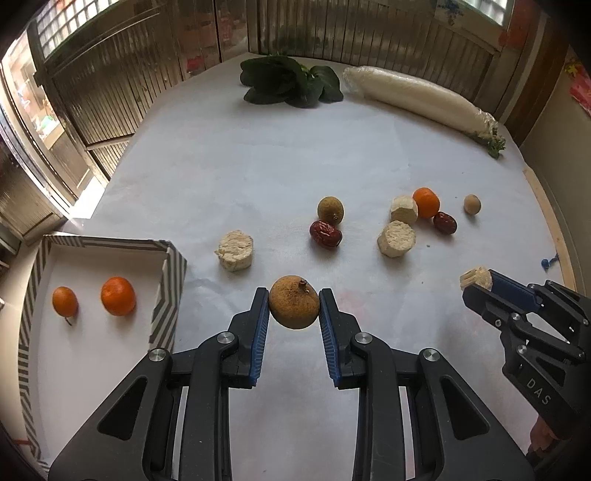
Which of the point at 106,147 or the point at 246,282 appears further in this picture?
the point at 106,147

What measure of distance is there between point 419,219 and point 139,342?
288mm

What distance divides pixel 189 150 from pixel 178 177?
0.048m

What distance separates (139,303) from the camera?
0.160 m

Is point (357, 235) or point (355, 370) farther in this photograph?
point (357, 235)

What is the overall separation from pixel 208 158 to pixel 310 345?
0.739 feet

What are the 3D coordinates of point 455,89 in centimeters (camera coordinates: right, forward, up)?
(44.2, 39.3, 41.3)

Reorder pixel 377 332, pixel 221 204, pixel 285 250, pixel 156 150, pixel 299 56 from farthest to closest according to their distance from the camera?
pixel 299 56 → pixel 156 150 → pixel 221 204 → pixel 285 250 → pixel 377 332

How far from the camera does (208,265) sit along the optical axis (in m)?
0.182

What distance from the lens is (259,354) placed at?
8.0 cm

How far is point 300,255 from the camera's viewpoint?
0.189m

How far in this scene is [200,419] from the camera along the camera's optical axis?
4.3cm

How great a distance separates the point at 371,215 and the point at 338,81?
0.269 m

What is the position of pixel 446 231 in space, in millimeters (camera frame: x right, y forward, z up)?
(157, 194, 11)

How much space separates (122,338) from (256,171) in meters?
0.213

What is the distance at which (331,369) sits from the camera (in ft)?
0.247

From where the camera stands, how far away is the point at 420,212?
0.656 ft

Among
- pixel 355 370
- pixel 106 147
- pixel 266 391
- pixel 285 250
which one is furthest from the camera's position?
pixel 106 147

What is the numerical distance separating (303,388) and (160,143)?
33.9 cm

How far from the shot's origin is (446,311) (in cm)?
16.4

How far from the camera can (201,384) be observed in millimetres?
55

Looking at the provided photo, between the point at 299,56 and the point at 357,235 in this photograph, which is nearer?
the point at 357,235

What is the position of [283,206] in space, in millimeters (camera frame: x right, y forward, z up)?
(-8, 212, 33)
